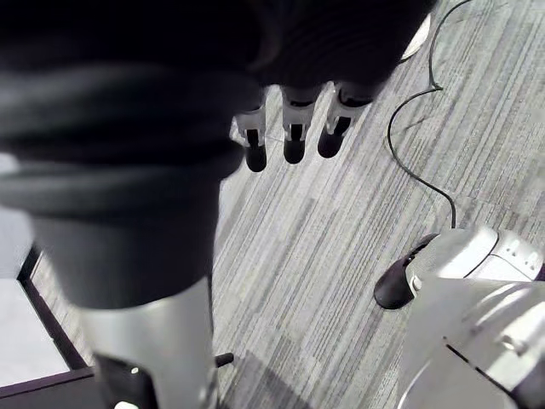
Query: depth check: point <447, 331> beyond point <506, 385>?
Result: yep
Query: How far from the camera would you say point <178, 273> is?
Result: about 6.2 cm
Query: Is point <452, 393> nearer to the point the photo was taken from than point <354, 368>?
Result: yep
Query: Point <324, 31> is how far from point <506, 385>?
Result: about 16.4 cm
Query: What is the depth value of point <324, 31>?
Result: about 6.0 cm
Query: distance from camera to point <289, 60>?
Result: about 6.6 cm
